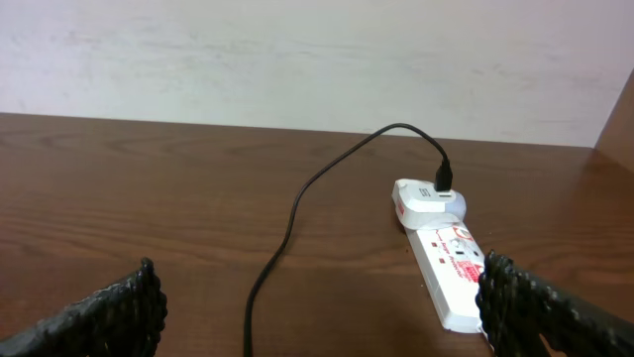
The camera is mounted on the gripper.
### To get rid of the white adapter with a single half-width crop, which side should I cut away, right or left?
right

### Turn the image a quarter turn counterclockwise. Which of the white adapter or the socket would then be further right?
the socket

